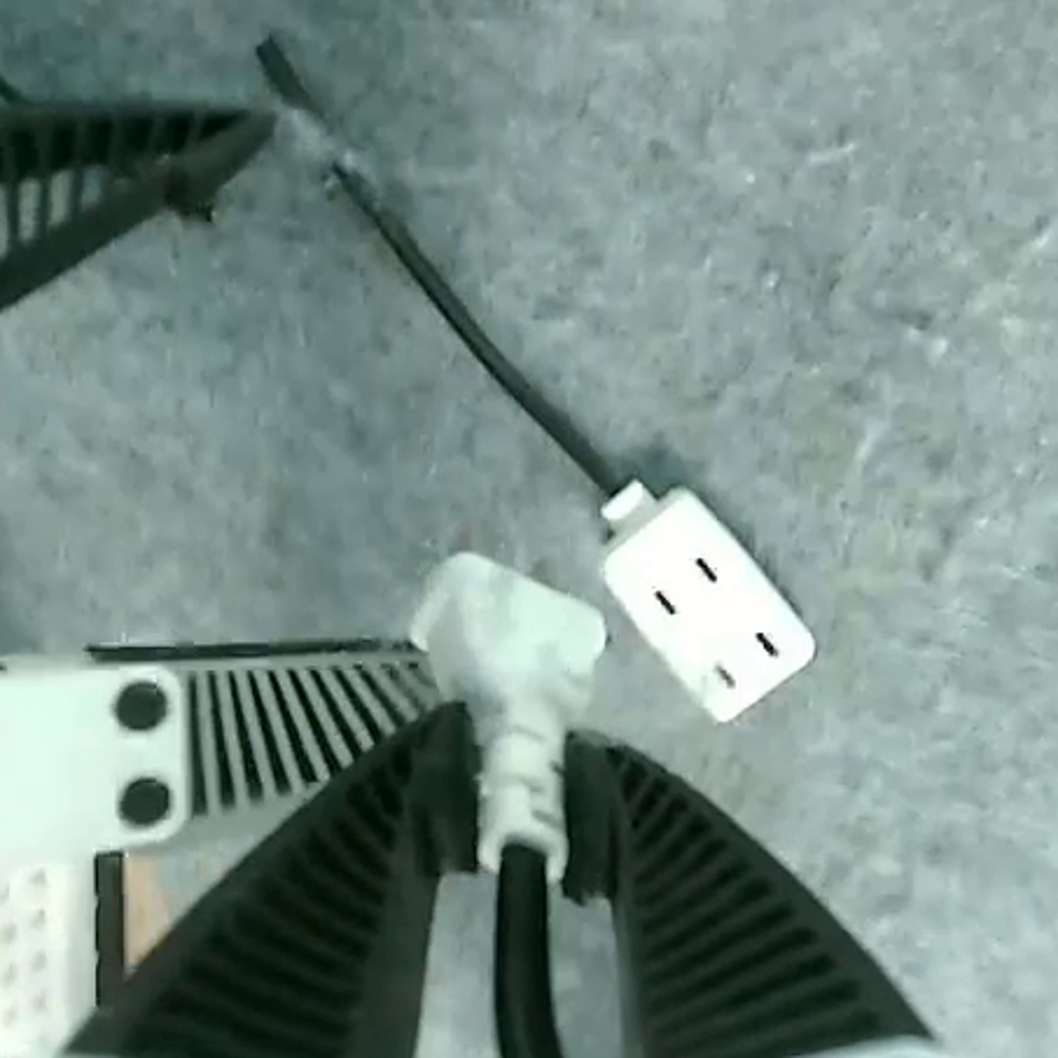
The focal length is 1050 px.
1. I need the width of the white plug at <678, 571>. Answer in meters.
0.03
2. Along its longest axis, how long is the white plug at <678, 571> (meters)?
0.06
